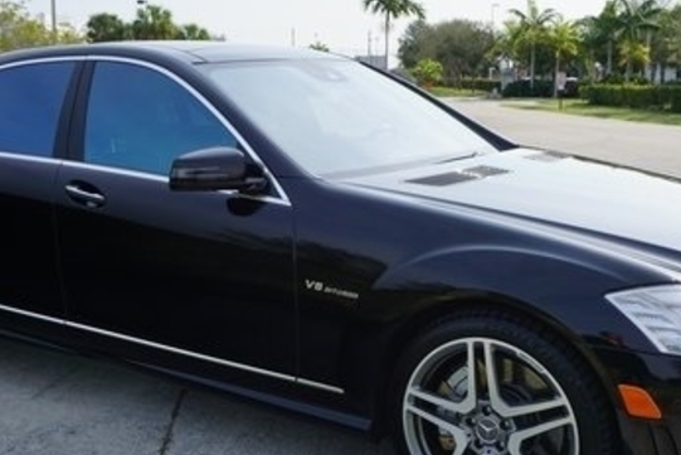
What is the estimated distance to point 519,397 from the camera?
3.16 meters

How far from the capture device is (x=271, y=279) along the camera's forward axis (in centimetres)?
355

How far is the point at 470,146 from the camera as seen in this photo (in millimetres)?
4476

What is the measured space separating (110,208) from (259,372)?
0.95 metres

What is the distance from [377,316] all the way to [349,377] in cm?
27

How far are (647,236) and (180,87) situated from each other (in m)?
1.91

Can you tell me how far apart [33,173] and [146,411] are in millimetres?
1170

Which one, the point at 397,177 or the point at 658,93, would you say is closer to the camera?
the point at 397,177

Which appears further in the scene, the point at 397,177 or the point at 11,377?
the point at 11,377

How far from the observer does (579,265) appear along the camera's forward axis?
3020mm

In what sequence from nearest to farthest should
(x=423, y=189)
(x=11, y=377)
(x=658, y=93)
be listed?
(x=423, y=189), (x=11, y=377), (x=658, y=93)

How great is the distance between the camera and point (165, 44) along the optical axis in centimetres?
438

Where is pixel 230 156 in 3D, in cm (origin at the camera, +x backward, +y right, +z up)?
(-352, -39, 25)

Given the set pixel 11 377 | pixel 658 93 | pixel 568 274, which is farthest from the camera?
pixel 658 93

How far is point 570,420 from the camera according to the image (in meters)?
3.01

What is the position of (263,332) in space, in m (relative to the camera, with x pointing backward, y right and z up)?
(-3.61, -0.28, -0.39)

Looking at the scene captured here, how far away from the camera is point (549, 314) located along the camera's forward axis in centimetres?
299

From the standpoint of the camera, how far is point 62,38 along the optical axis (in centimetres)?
4678

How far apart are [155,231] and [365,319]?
1.00 m

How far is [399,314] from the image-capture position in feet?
10.8

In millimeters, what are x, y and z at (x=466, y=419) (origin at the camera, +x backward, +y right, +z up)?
(-3248, 417, -635)

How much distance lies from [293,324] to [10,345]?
2407mm
